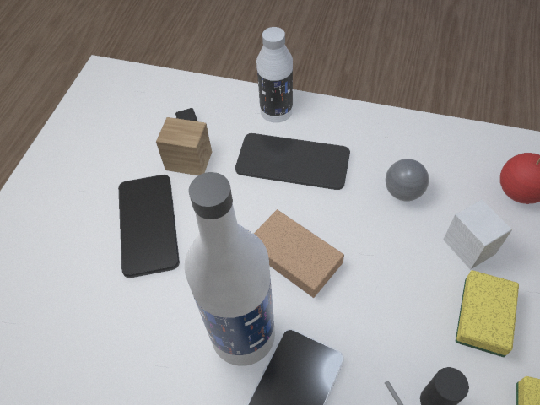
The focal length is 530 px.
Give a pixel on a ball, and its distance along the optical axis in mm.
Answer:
[407, 180], 678 mm

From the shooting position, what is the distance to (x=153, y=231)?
699mm

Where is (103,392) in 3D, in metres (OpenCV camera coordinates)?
(-0.189, 0.215, 0.594)

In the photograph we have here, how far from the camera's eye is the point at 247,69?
1.811 metres

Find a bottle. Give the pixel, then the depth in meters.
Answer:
[229, 276], 0.435 meters

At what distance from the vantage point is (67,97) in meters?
0.856

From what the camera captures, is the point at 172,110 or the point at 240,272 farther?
the point at 172,110

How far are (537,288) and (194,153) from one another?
0.467 metres

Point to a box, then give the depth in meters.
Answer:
(299,253), 0.654 meters

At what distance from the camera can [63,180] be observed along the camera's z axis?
0.763 metres

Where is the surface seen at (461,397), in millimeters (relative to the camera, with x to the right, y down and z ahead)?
(184, 188, 509)

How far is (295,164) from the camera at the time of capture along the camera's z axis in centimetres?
75.2

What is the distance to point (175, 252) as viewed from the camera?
26.80 inches

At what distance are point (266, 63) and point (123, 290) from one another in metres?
0.355

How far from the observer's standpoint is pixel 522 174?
67.0 centimetres

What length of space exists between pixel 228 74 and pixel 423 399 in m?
1.429

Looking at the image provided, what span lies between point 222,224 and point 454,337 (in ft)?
1.195

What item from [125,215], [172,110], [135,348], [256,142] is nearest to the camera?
[135,348]

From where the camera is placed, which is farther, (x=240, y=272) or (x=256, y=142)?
(x=256, y=142)

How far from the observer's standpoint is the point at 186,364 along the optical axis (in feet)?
1.995

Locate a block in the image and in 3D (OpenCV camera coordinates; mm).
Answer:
[184, 146], at (-115, -75, 705)
